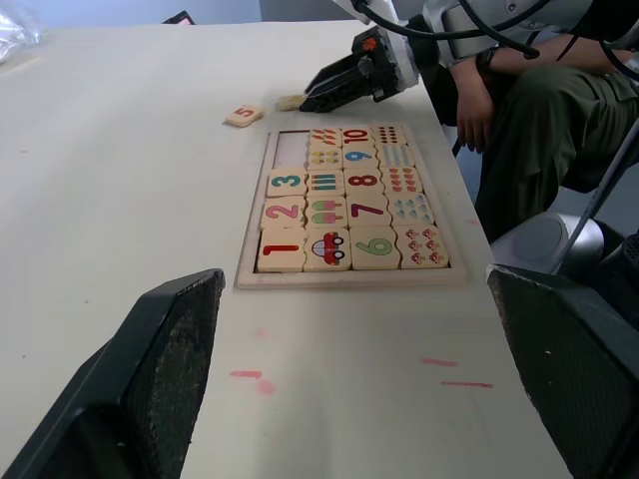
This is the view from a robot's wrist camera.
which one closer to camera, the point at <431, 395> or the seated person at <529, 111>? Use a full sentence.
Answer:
Comparing how far the point at <431, 395> and the seated person at <529, 111> are from the camera, the nearer is the point at <431, 395>.
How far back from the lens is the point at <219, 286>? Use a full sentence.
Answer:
The point at <219, 286> sits 10.1 centimeters from the camera.
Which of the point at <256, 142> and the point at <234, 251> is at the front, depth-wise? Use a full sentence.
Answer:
The point at <256, 142> and the point at <234, 251> differ in depth, and the closer of them is the point at <234, 251>.
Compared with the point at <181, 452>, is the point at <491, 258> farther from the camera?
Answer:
yes
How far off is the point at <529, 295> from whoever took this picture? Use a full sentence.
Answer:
The point at <529, 295> appears at a camera distance of 8.5 centimeters.
